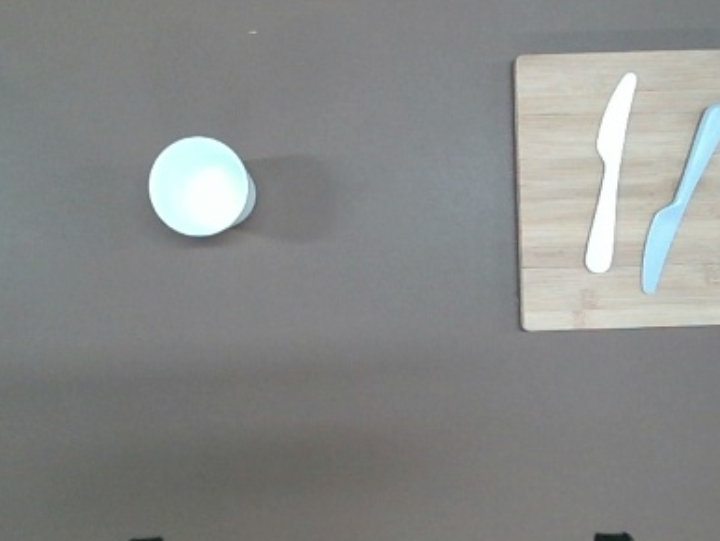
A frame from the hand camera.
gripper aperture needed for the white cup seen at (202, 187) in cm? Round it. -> Best guess: 7 cm.
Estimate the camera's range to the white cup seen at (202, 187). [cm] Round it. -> Close to 56 cm.
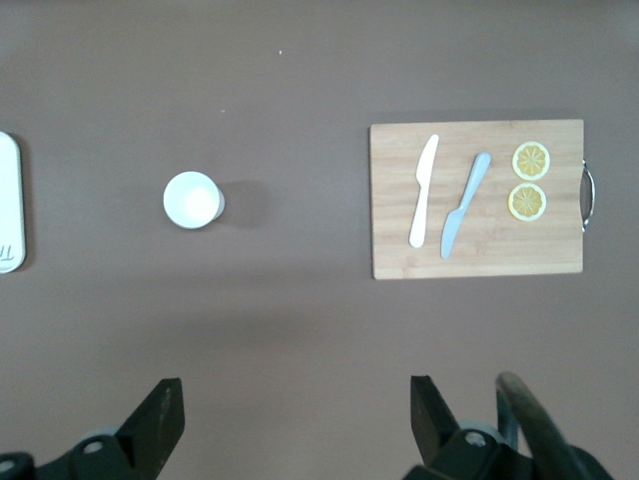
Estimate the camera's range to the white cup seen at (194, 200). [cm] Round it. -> Close to 53 cm.
